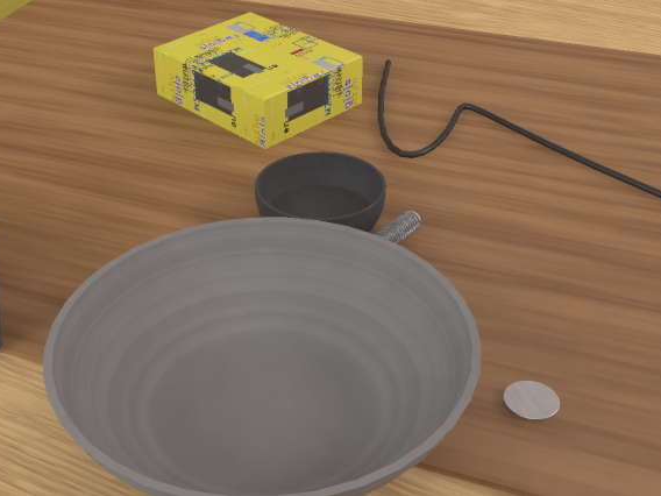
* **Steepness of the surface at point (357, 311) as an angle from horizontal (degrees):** 37°
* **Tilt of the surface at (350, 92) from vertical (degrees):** 0°
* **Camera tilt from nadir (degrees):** 55°
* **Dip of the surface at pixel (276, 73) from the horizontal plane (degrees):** 0°
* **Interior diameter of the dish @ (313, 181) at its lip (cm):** 5.7 cm
